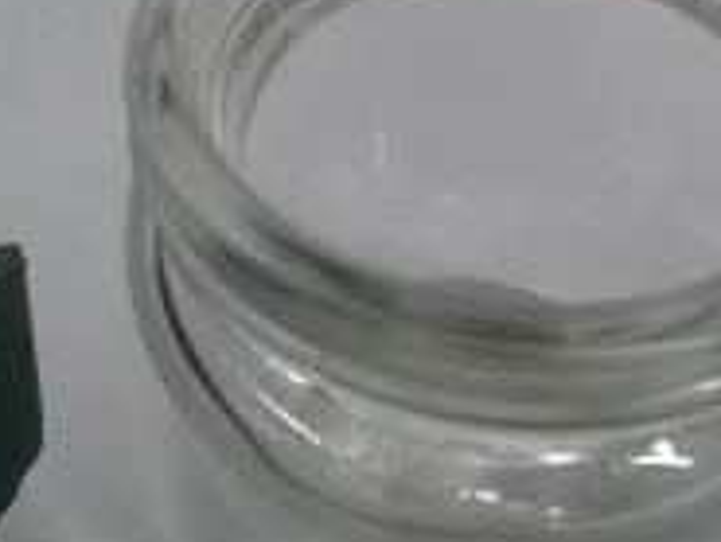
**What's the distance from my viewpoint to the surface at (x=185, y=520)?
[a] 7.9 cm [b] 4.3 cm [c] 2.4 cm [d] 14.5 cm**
d

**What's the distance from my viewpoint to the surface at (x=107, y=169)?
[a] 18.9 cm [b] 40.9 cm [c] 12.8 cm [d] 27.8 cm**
a

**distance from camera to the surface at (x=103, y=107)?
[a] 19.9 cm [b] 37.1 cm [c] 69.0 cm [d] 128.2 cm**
a

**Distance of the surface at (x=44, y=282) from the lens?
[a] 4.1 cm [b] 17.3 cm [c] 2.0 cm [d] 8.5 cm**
b

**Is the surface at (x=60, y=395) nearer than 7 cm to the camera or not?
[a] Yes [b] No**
b

